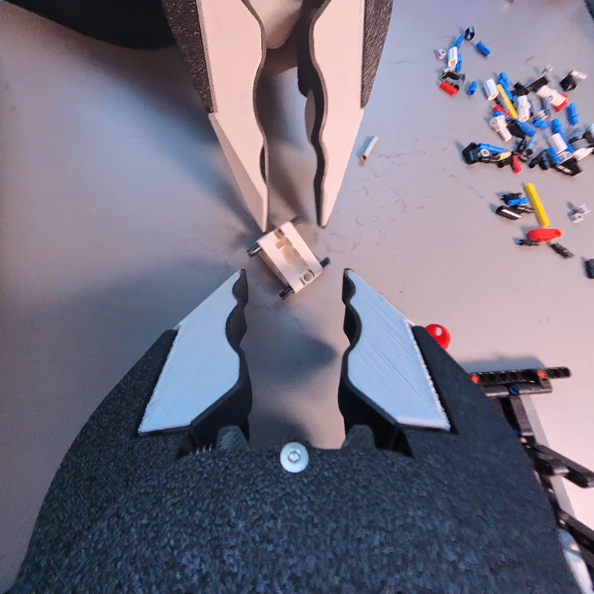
From the spot at pixel (x=165, y=256), how far is the short grey tube seen at (x=368, y=149)? Use a full sentence. The Euclidean distance from the spot at pixel (x=165, y=256) to the short grey tube seen at (x=368, y=149) measures 16.6 centimetres.
Measure the spot at pixel (x=246, y=164) to the spot at pixel (x=318, y=375), straight line. Use a full sentence. In the real scene, the spot at pixel (x=246, y=164) and the spot at pixel (x=318, y=375) are separated by 12.5 centimetres, point to point.
Does the spot at pixel (x=115, y=109) lie farther from the camera than the spot at pixel (x=246, y=164)? Yes
Is the camera closer to the spot at pixel (x=318, y=375) than to the spot at pixel (x=80, y=72)? Yes
Can you estimate how far the spot at pixel (x=97, y=187) is from the spot at pixel (x=115, y=109)? Use a full sentence. The estimated distance from the spot at pixel (x=97, y=187) to the spot at pixel (x=115, y=109) is 6.2 centimetres.
